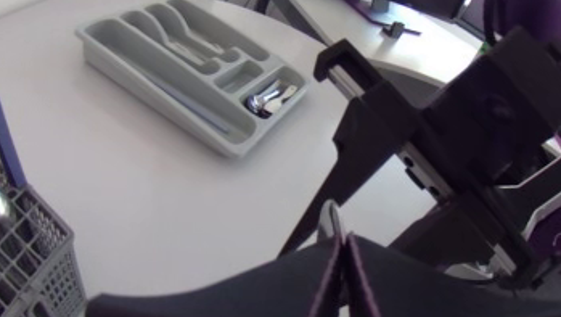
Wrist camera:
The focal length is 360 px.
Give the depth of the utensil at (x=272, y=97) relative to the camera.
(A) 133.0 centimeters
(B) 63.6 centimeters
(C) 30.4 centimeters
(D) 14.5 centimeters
B
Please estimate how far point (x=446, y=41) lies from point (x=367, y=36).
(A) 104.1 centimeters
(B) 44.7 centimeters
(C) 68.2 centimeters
C
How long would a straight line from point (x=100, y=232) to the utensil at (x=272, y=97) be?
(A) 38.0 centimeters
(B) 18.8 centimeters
A
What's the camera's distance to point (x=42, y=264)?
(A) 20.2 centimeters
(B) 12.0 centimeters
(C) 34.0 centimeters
A
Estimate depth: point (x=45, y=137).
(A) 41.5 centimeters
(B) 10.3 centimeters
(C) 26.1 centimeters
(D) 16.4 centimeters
A
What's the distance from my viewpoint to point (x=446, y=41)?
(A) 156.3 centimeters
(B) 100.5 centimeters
A
